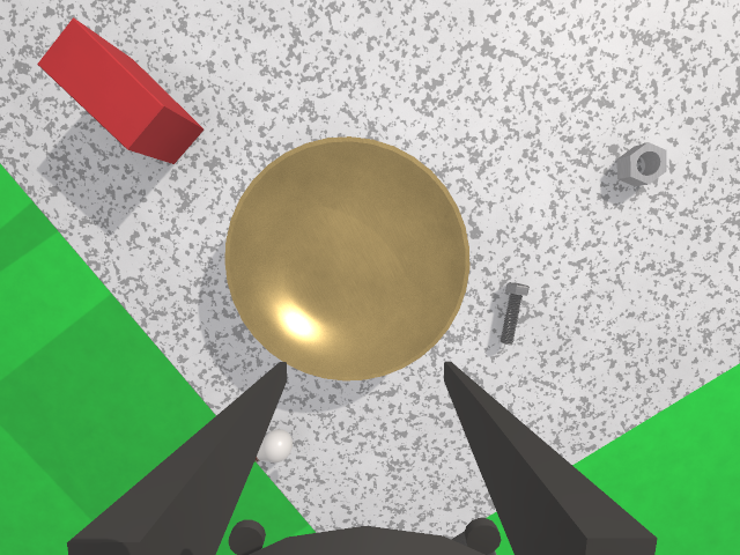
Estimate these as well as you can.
**Question:** How far into the scene is the bowl at (347, 258), counting from the camera, in centimeters?
**Answer:** That's 26.1 cm.

**Question:** Is it the case that the block at (119, 94) is closer to the camera than the bolt at (512, 310)?
**Answer:** Yes

**Question:** Which one is farther, camera-wise: the nut at (651, 161) or the spot at (727, 401)?
**Answer:** The spot at (727, 401) sits farther back.

**Question:** Estimate depth: the spot at (242, 224). [centimeters]
**Answer:** Depth: 23.0 cm.

**Question:** Which is nearest the camera out of the spot at (63, 496) and the bulb at (275, 446)?
**Answer:** Going with the bulb at (275, 446).

